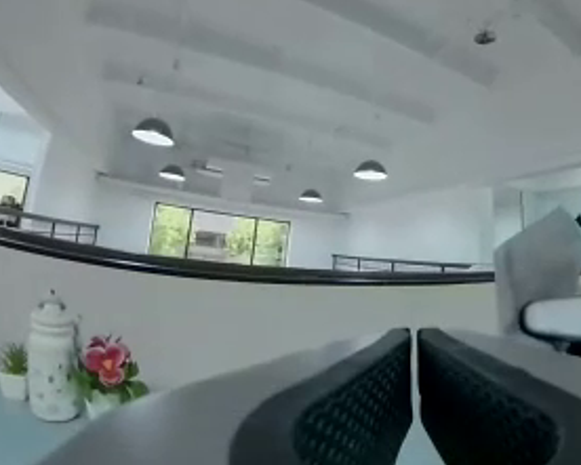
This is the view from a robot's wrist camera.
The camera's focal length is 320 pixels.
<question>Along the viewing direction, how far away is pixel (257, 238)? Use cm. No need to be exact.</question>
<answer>The depth is 651 cm.</answer>
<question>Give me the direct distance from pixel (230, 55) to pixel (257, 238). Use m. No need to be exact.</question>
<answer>Roughly 3.51 m.</answer>
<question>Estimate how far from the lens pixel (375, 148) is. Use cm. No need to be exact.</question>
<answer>582 cm, roughly.</answer>
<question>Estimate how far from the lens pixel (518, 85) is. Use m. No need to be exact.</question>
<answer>It's roughly 3.19 m from the lens.</answer>
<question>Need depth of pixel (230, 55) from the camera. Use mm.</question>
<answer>About 3949 mm from the camera.</answer>
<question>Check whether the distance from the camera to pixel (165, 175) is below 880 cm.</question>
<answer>yes</answer>
